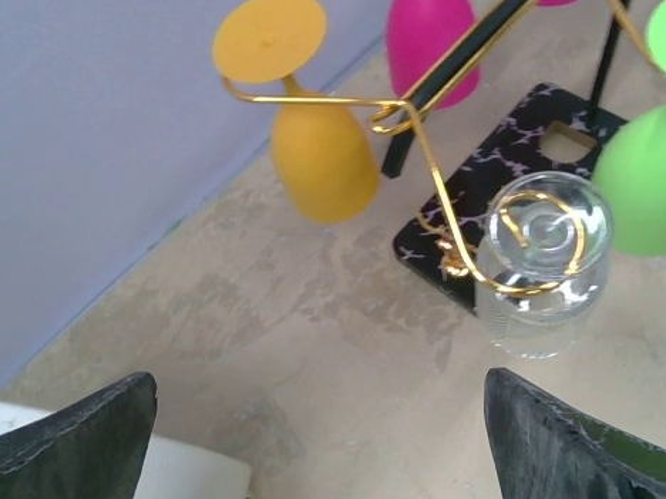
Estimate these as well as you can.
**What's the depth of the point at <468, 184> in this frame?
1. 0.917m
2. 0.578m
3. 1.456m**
2

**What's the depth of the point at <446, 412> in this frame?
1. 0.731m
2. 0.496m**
2

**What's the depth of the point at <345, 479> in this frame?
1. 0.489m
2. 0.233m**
1

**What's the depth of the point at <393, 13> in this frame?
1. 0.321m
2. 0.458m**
2

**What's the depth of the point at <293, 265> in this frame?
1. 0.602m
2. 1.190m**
1

